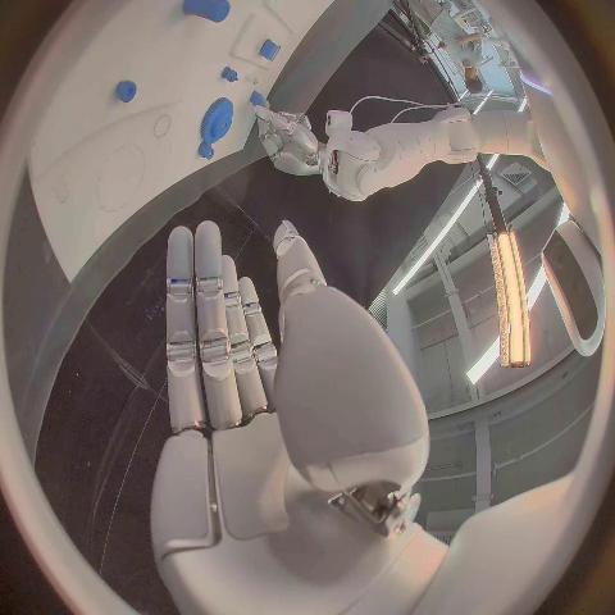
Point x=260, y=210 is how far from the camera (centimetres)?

90.8 centimetres

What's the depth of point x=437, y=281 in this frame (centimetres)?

237.4 centimetres

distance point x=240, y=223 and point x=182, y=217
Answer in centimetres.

31.1 centimetres

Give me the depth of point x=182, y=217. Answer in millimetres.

649 millimetres

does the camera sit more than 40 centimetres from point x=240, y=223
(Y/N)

Y

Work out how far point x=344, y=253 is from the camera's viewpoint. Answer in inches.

45.3 inches

